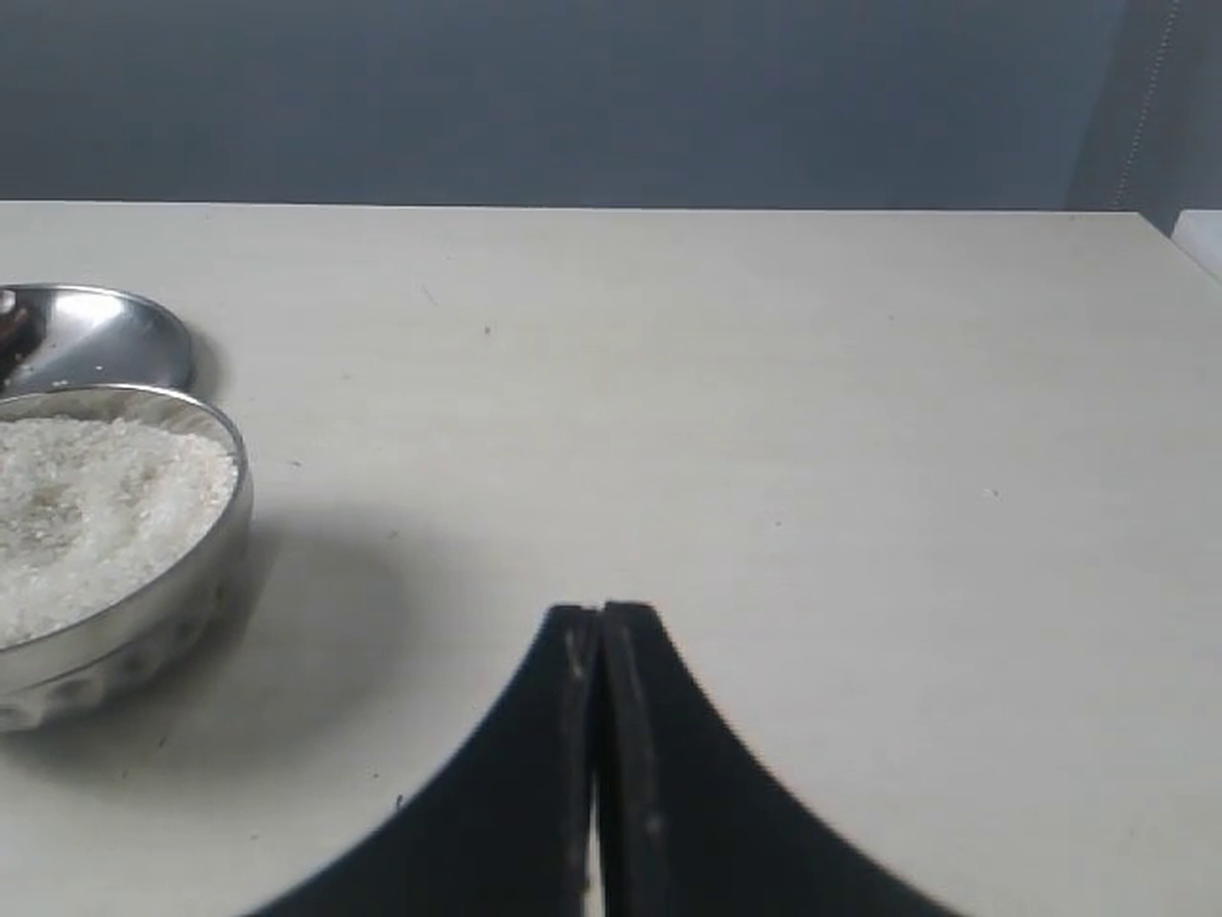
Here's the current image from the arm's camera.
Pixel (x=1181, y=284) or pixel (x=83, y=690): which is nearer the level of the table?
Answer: pixel (x=1181, y=284)
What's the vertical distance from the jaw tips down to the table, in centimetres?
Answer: roughly 17.0 cm
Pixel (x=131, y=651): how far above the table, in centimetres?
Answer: roughly 4.6 cm
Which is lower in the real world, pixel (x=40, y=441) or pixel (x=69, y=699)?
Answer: pixel (x=69, y=699)
